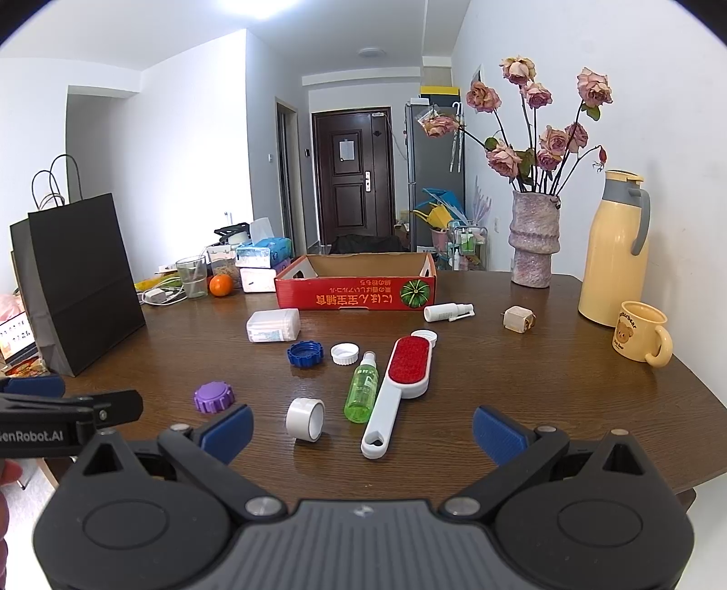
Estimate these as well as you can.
Depth of the white tape roll at <306, 419> from the viewer? (in inches) Just the number.
Answer: 12.9
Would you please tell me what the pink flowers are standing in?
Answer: The pink flowers are standing in a stone-like vase.
camera to pixel <408, 40> longer than camera to pixel <566, 194>?
Answer: Yes
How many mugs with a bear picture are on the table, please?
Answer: One mug.
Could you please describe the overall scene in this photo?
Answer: The photo shows a dark wooden table in a white-walled home, with a gripper's dark jaws and blue pads in the foreground. Various small items are spread over the table, including bottle caps, a brush and a green bottle, with flowers and a pitcher towards the right. A dark brown door can be seen in the background.
How far is the red cardboard box at <357, 293> from where the picture was taken? (in inches) Just the number.
Answer: 26.4
